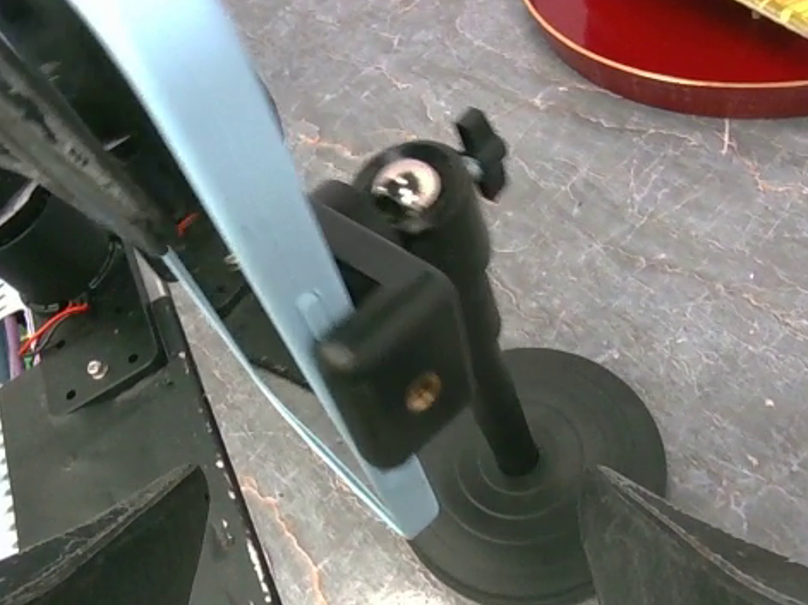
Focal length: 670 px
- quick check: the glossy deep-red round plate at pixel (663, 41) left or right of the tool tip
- Right
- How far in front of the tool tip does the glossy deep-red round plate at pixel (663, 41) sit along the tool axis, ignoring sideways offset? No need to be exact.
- 31 centimeters
